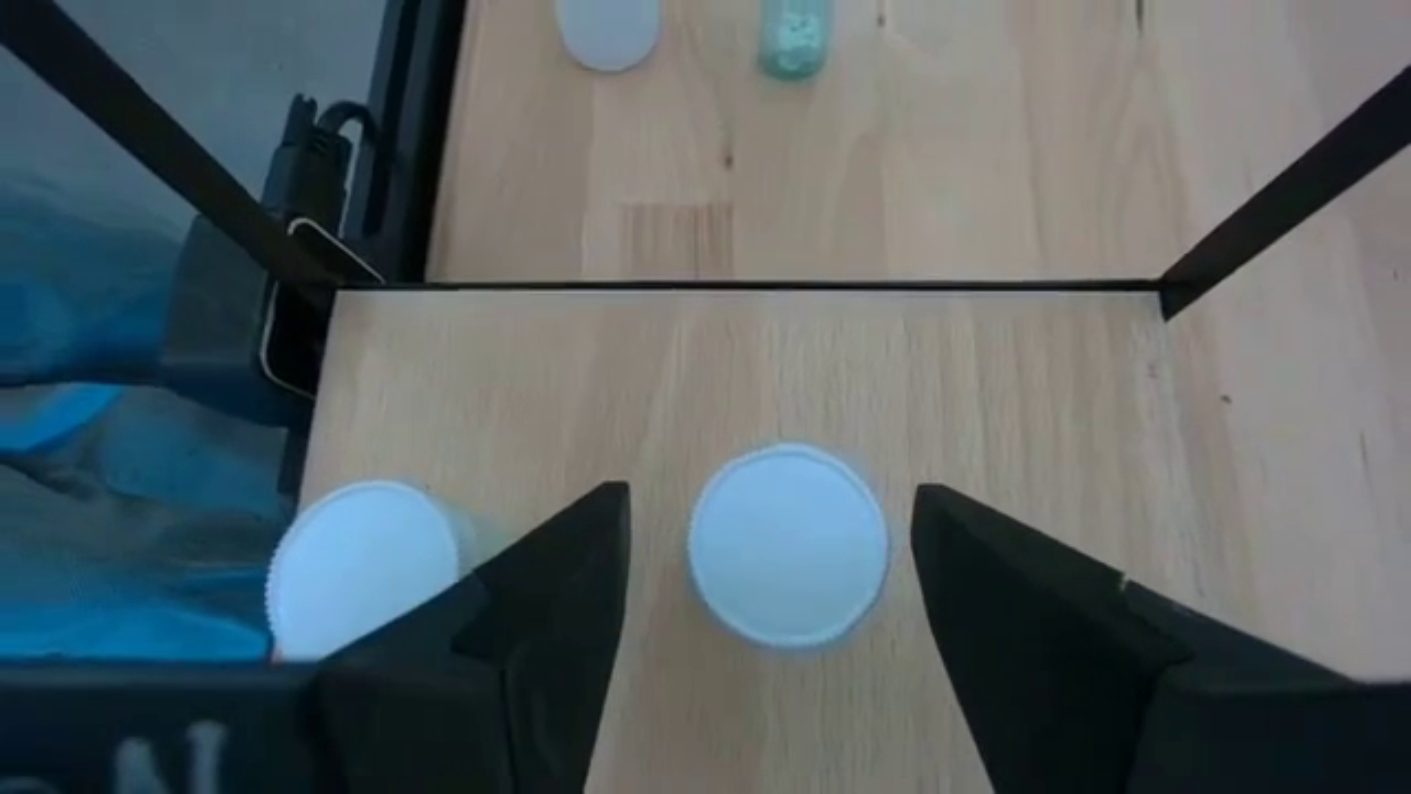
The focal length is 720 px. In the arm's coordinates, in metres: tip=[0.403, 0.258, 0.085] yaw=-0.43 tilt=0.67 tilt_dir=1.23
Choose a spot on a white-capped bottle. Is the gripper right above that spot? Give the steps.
White-capped bottle: at (788, 543)
Spot straight below the gripper: (772, 516)
Offset right in the picture ≈ 0.002 m
Offset up in the picture ≈ -0.006 m
Picture right, in the arm's axes = (cos(yaw), sin(yaw)) = (cos(-0.43), sin(-0.43)) = (0.909, -0.417)
Picture up, in the arm's axes = (-sin(yaw), cos(yaw)) = (0.417, 0.909)
Move = offset right × picture right + offset up × picture up = 0.002 × (0.909, -0.417) + (-0.006) × (0.417, 0.909) = (-0.001, -0.006) m
Goal = tip + move = (0.403, 0.258) + (-0.001, -0.006) = (0.402, 0.252) m
Length of the move = √((-0.001)² + (-0.006)²) = 0.006 m
Lined up (within 0.02 m)? 0.006 < 0.02, so yes
